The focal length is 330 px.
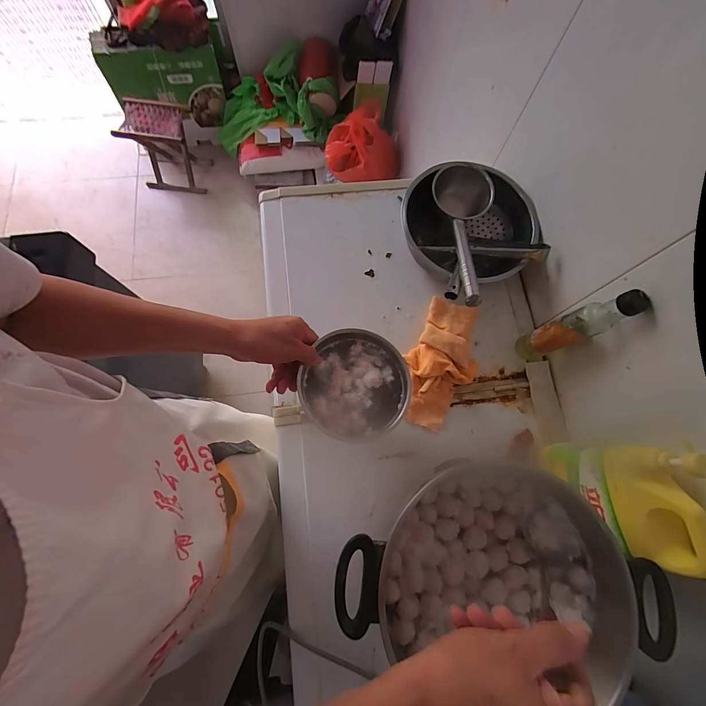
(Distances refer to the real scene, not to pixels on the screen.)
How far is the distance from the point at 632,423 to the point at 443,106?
1.408m

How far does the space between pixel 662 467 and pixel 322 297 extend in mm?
580

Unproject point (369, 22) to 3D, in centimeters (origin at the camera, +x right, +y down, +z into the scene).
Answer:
(6.8, -133.3, 134.9)

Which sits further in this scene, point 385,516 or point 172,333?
point 385,516

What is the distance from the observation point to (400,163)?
1500mm

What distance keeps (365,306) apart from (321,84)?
134.4cm

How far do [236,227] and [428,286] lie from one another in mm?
1491

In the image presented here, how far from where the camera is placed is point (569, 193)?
61.2 cm

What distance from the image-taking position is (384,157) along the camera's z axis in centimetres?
146.1

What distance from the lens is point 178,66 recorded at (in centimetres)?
148.2

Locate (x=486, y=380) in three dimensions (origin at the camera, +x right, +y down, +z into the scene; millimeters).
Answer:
(257, 54, 645)

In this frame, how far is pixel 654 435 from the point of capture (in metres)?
0.460

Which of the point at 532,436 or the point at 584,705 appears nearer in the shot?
the point at 584,705

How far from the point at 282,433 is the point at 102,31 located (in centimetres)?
200.0

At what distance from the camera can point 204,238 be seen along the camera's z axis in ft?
5.577

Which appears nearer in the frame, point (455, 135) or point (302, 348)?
point (302, 348)

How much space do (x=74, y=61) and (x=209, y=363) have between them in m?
1.643

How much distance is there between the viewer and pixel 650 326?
45.1 centimetres

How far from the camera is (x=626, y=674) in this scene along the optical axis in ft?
1.187

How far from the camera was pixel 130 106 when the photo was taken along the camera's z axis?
58.09 inches

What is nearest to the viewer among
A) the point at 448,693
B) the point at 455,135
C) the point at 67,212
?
the point at 448,693

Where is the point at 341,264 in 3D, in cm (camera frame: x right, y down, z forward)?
(-2.3, -18.5, 69.9)

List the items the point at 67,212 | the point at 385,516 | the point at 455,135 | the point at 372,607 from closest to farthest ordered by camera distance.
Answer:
the point at 372,607
the point at 385,516
the point at 455,135
the point at 67,212
